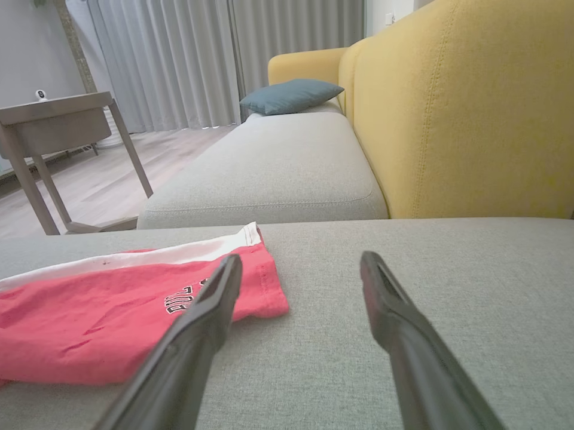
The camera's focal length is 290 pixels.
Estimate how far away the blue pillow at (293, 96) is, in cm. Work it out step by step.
True size ≈ 51.0 cm
Opposite edges: (249, 108), (335, 85)
Apparent size = sqrt((335 - 249)^2 + (108 - 85)^2) = 89 px
Depth = focal length * true size / apparent size = 290 * 51.0 / 89 = 166.2 cm
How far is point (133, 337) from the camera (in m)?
0.211
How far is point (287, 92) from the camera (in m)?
1.621
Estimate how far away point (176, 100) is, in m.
3.621
